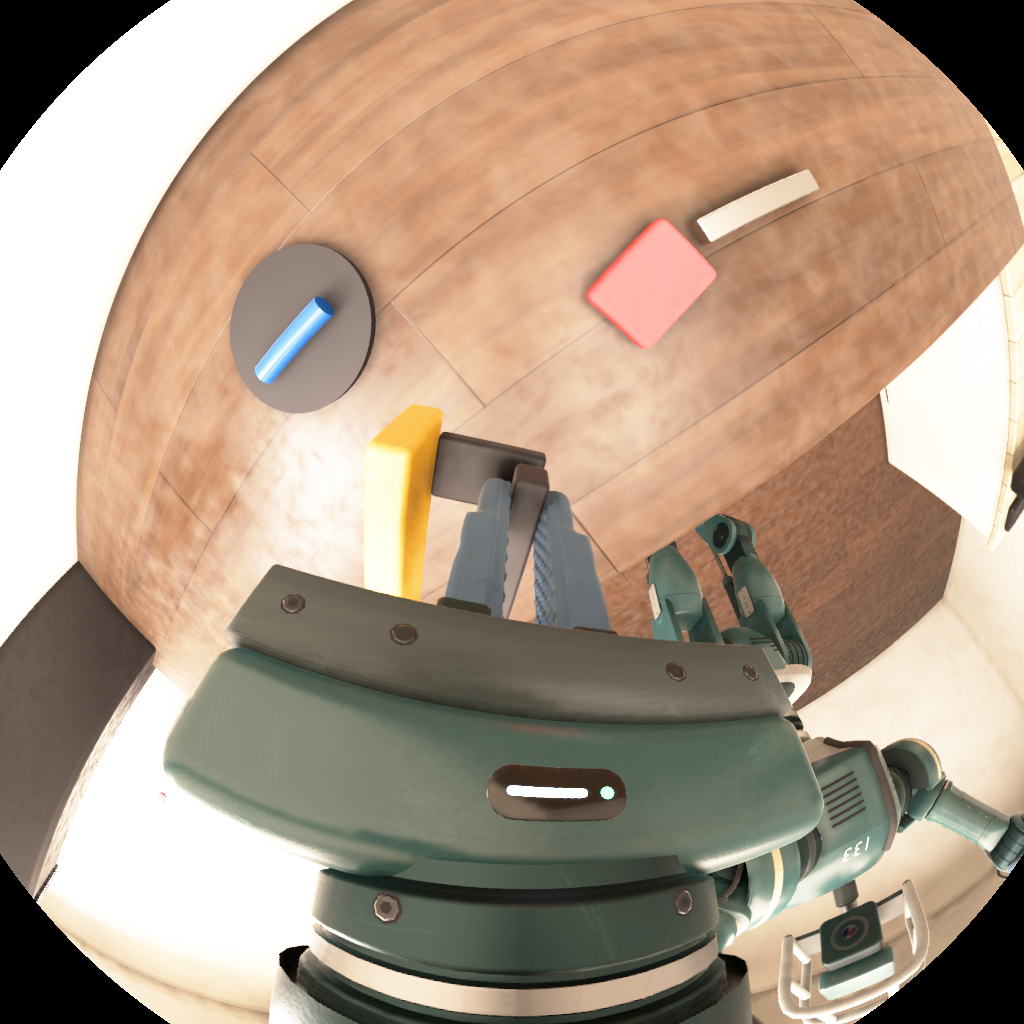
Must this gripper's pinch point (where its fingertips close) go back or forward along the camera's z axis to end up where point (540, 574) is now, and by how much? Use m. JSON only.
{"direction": "back", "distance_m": 0.036}

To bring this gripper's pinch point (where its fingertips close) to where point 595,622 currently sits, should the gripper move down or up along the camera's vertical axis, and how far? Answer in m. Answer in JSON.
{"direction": "down", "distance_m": 0.030}

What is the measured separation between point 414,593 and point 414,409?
0.089 metres

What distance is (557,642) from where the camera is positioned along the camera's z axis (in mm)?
63

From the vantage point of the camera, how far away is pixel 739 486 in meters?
0.382

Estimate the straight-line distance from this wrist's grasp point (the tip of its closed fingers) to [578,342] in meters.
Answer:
0.231

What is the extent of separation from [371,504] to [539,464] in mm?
72

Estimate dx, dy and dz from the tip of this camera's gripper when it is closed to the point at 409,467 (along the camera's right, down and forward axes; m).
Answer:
(-0.036, -0.011, -0.041)

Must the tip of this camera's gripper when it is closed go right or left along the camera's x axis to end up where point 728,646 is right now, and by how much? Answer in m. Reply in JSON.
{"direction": "right", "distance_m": 0.044}

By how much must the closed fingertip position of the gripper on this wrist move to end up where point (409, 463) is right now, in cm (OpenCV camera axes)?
(-3.6, -1.2, -4.2)

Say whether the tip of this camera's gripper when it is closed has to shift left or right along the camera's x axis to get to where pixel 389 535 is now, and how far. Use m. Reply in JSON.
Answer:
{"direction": "left", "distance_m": 0.047}

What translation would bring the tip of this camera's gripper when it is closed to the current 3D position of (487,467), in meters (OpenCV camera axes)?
(-0.015, -0.017, 0.005)

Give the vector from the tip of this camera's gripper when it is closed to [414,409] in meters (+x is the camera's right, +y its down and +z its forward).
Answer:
(-0.044, -0.039, -0.010)

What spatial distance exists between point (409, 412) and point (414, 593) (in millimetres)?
89

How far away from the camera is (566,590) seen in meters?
0.097

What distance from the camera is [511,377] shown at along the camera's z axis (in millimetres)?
334

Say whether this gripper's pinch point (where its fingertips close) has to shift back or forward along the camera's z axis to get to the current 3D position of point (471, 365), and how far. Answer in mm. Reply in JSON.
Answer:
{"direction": "forward", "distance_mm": 177}

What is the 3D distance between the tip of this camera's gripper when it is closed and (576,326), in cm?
23.5

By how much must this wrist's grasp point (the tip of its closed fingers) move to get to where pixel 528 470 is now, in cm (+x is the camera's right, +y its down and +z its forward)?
(0.2, -1.3, -1.3)

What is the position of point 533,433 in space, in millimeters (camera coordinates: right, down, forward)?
(21, -78, 362)
